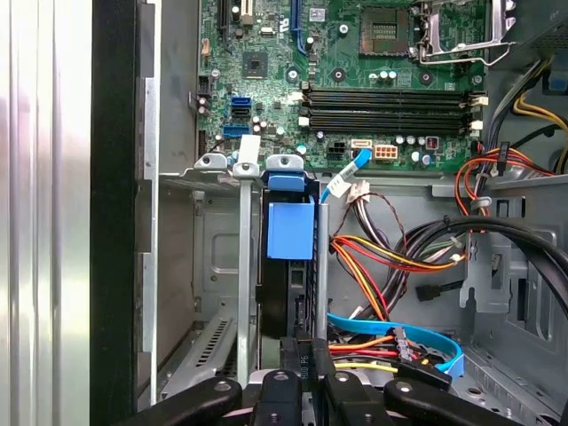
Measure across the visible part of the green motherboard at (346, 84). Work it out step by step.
True span ≈ 24.1 cm
Opposite edges: (200, 82), (483, 86)
Apparent span = √((483 - 200)² + (86 - 82)²) = 283 px
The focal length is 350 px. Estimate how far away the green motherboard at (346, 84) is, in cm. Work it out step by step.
Distance = focal length × true span / apparent span = 350 × 24.1 / 283 = 29.8 cm
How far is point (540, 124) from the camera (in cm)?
30.8
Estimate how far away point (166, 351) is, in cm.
22.3
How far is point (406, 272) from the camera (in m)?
0.261
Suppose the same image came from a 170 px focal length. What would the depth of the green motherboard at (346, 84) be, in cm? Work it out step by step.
Distance = focal length × true span / apparent span = 170 × 24.1 / 283 = 14.5 cm
